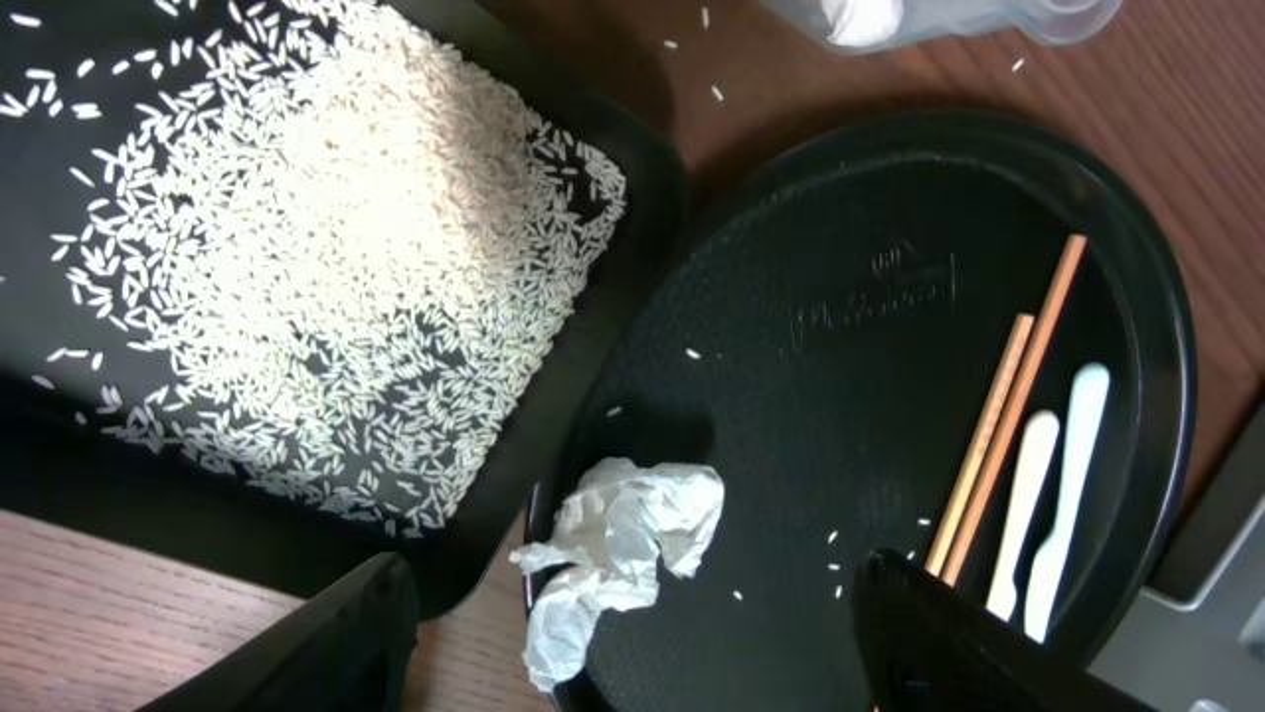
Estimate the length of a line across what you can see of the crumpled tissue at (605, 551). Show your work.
Real span ≈ 9.0 cm
Edge pixels: (530, 616), (708, 465)
Span in the image = √((708 - 530)² + (616 - 465)²) = 233 px
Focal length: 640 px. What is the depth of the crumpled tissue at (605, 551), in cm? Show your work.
Distance from the camera = focal length × real span / span in the image = 640 × 9.0 / 233 = 24.7 cm
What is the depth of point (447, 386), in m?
0.242
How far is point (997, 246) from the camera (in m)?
0.300
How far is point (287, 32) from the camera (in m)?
0.199
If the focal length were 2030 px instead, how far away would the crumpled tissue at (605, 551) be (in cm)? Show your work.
Distance from the camera = focal length × real span / span in the image = 2030 × 9.0 / 233 = 78.4 cm
